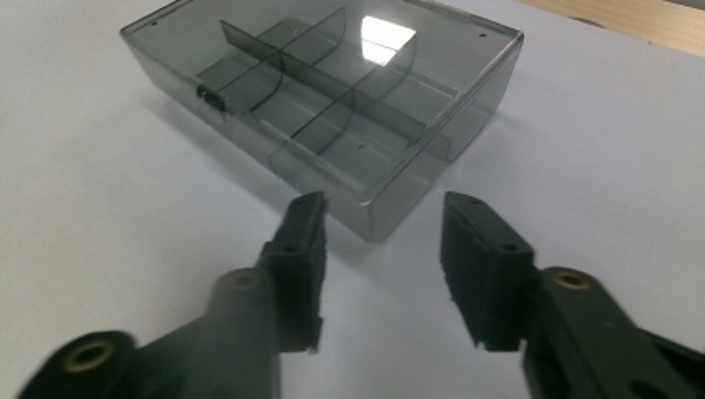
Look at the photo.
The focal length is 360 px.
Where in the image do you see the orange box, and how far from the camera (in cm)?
can't see any orange box
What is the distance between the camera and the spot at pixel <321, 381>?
about 13.9 centimetres
